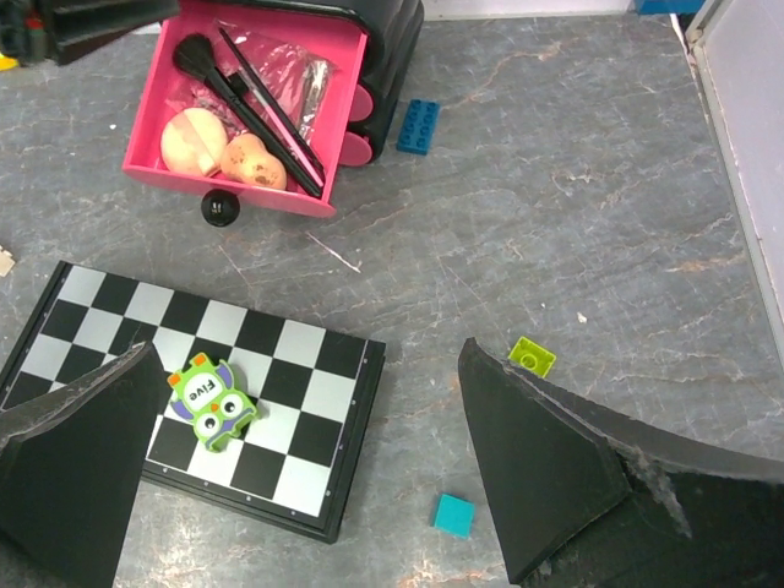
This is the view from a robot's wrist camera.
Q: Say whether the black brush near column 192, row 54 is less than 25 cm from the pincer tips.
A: No
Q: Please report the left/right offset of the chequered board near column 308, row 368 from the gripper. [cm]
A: Left 0.4 cm
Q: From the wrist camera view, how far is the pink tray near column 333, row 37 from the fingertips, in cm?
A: Around 35.2 cm
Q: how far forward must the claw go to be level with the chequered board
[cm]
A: Around 14.6 cm
